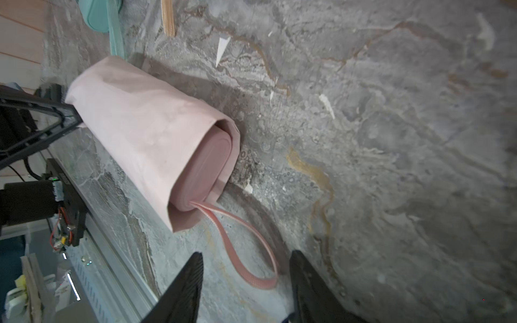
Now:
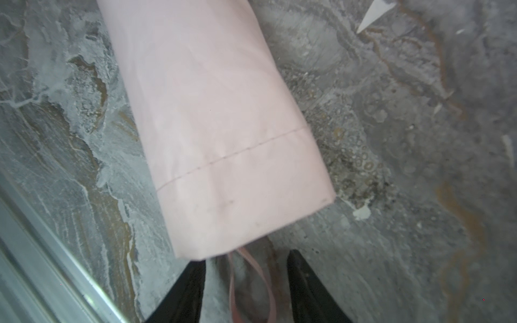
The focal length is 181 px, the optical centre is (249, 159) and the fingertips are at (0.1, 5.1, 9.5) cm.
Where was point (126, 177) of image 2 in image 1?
[138, 204]
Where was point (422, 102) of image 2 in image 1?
[261, 95]
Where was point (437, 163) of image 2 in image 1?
[282, 136]
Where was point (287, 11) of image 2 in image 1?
[181, 73]
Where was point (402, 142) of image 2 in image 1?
[257, 129]
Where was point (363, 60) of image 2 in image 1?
[223, 83]
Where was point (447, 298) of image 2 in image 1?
[319, 244]
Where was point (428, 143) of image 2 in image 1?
[272, 123]
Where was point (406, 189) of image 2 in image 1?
[268, 163]
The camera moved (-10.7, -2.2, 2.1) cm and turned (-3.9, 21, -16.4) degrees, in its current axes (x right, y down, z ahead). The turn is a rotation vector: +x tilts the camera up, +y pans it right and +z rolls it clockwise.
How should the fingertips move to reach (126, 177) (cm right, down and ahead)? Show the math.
Same point in image 1: (138, 204)
Lens distortion: small
Without the rotation = (138, 204) rotated by (3.9, -21, 16.4) degrees = (4, 149)
Parallax in x = 4 - 126 = -122 px
Pixels from centre = 4 - 249 = -245 px
Depth = (focal length × move right - pixels from centre × move ahead) / parallax = (181 × (-10.7) - (-245) × 2.1) / (-122) = (-1936.7 - (-514.5)) / (-122) = -1422.2 / (-122) = 11.7 cm
Right of the camera = (x - centre x) × depth / focal length = (126 - 249) × 11.7 / 181 = -8.0 cm
Down from the camera = (y - centre y) × depth / focal length = (177 - 159) × 11.7 / 181 = 1.2 cm
Offset = (right, down, depth) - fingertips = (-8.0, 1.2, 11.7) - (0.1, 5.1, 9.5) = (-8.1, -3.9, 2.2) cm
Between the fingers? no
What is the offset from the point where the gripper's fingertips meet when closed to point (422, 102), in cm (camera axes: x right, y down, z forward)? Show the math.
Same point in image 1: (261, 95)
Lens distortion: small
Without the rotation = (261, 95) rotated by (3.9, -21, 16.4) degrees = (214, 76)
Parallax in x = 214 - 422 = -208 px
Pixels from centre = 214 - 249 = -35 px
Depth = (focal length × move right - pixels from centre × move ahead) / parallax = (181 × (-10.7) - (-35) × 2.1) / (-208) = (-1936.7 - (-73.5)) / (-208) = -1863.2 / (-208) = 9.0 cm
Right of the camera ≈ 8.7 cm
Down from the camera ≈ -2.7 cm
Offset = (right, down, depth) - fingertips = (8.7, -2.7, 9.0) - (0.1, 5.1, 9.5) = (8.6, -7.8, -0.5) cm
Between the fingers? no
